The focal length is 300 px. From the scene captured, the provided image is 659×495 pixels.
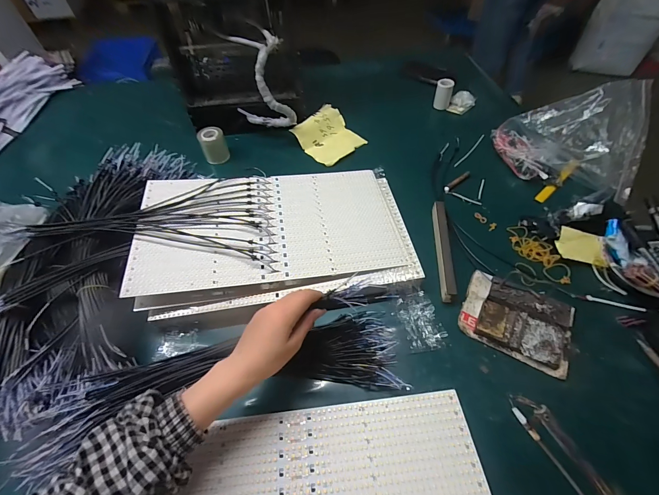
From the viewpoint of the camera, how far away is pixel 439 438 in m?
0.37

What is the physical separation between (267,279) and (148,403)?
0.21m

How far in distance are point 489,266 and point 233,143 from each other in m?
0.62

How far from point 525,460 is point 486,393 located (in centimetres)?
7.7

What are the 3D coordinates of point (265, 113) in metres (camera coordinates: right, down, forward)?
(-0.151, -0.318, 0.720)

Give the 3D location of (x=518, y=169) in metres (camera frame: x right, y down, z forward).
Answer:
(0.394, -0.164, 0.634)

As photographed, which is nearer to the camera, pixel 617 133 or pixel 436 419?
pixel 436 419

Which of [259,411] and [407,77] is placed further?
[407,77]

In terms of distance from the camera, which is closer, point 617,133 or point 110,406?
point 110,406

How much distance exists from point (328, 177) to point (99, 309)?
422 millimetres

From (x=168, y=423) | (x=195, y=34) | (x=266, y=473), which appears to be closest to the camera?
(x=168, y=423)

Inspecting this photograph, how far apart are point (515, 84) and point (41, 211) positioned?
1982 millimetres

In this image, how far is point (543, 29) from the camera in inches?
77.42

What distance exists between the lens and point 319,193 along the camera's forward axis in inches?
22.24

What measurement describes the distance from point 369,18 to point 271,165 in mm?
1262

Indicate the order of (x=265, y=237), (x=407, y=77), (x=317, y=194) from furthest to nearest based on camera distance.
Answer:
1. (x=407, y=77)
2. (x=317, y=194)
3. (x=265, y=237)

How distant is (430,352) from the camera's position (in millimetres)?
438

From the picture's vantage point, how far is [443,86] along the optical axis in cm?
75.4

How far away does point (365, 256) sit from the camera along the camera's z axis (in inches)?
19.30

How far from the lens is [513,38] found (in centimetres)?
136.5

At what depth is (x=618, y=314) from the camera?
45.3 centimetres

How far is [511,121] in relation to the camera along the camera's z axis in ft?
2.21

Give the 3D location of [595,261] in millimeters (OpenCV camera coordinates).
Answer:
(446, 24, 510)
